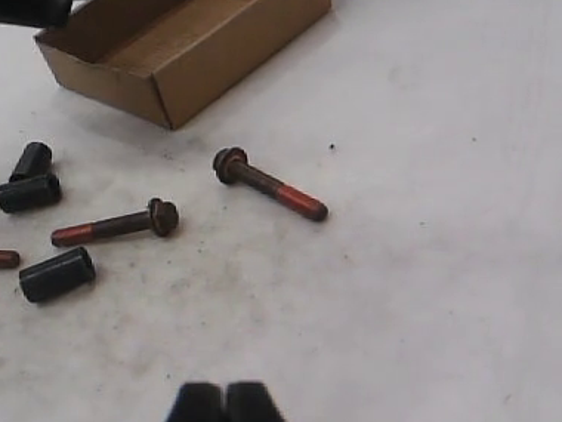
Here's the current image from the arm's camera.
1. What's the camera's distance to point (398,3)?
19.4 inches
2. what is distance of point (108,218) to the camera
14.9 inches
3. Point (417,61) vs point (537,373): is the first one nearer the camera?
no
4. hey which is further back, point (484,156) or point (540,259)
point (484,156)
5. Judging from the image, how far is point (376,57) from point (484,156)?
4.7 inches
